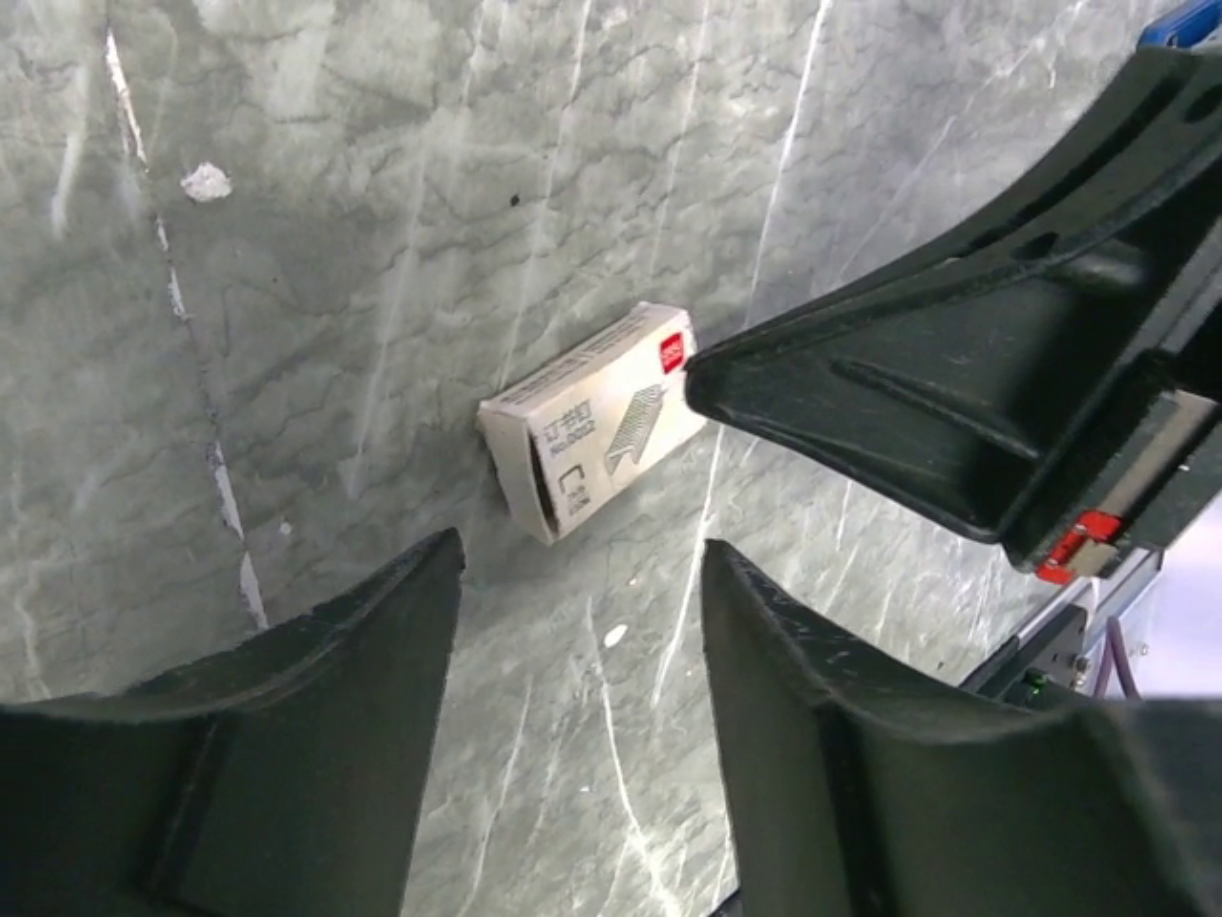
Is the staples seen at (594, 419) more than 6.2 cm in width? no
